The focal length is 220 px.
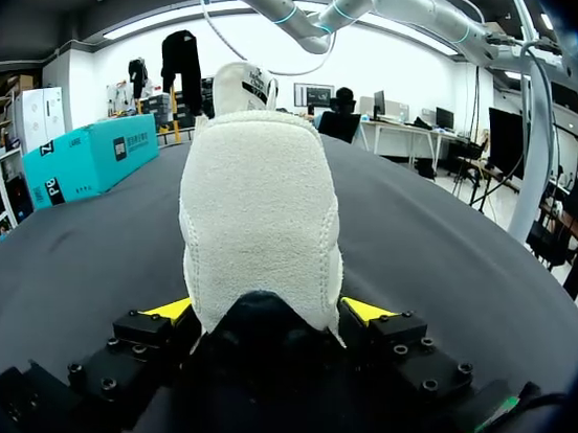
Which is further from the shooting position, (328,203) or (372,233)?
(372,233)

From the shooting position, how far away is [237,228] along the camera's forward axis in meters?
0.07

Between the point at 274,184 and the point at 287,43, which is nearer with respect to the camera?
the point at 274,184

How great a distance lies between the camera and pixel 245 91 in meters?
0.14

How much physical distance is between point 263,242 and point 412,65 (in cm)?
457.9

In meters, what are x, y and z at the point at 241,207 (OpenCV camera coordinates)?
(-0.014, -0.003, 0.065)

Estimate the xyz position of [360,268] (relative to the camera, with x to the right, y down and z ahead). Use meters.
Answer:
(0.060, 0.043, 0.175)

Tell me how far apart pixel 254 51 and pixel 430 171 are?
326.6 cm

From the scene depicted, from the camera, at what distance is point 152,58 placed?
217.9 cm

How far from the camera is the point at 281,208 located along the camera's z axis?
2.62 inches

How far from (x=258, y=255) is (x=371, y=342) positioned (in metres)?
0.05

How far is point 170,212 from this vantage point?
0.27 metres

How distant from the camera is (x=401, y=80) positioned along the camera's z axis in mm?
2996

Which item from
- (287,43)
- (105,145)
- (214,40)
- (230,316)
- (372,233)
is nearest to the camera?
(230,316)

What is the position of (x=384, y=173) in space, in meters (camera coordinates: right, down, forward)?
(0.198, -0.089, 0.420)

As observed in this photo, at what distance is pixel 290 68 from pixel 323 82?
20.83 inches

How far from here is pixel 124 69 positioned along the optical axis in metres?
2.12

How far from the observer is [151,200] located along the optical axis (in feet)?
1.00

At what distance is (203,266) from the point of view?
67mm

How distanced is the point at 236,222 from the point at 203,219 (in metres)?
0.01

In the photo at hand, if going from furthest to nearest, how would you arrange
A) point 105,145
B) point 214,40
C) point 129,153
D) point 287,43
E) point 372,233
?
point 287,43 → point 214,40 → point 129,153 → point 105,145 → point 372,233

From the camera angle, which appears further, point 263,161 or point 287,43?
point 287,43

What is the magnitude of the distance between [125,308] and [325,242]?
156mm
